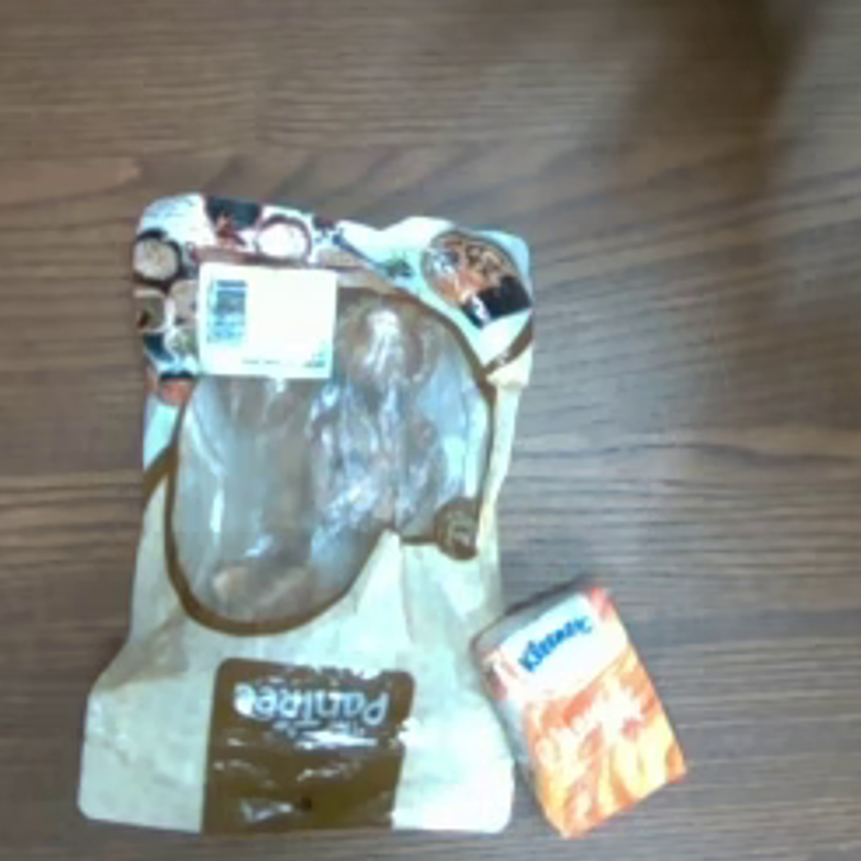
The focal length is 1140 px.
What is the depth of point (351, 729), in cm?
40.0
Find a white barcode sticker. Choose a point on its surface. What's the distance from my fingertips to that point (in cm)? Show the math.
Where the fingertips would meet: pixel (474, 755), depth ≈ 9.5 cm
White barcode sticker: pixel (264, 302), depth ≈ 41.0 cm
Forward = object depth − fingertip depth = 41.0 − 9.5 = 31.5 cm
Right of the fingertips ≈ -7.9 cm
Down from the fingertips ≈ -5.2 cm
Distance = √(forward² + right² + down²) = √(31.5² + (-7.9)² + (-5.2)²) = 32.9 cm
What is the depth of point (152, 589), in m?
0.417
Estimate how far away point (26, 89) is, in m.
0.448
